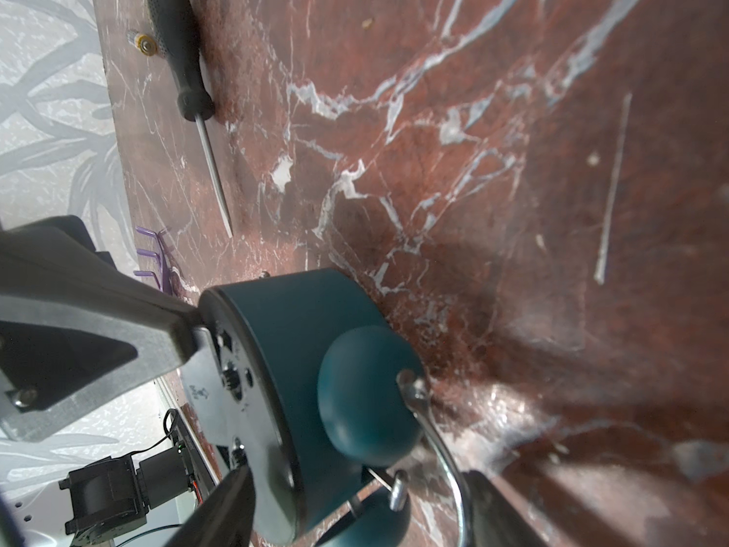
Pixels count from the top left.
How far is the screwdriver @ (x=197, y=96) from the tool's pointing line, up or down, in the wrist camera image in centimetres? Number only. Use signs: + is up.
10.0
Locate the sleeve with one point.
No sleeve in this image.
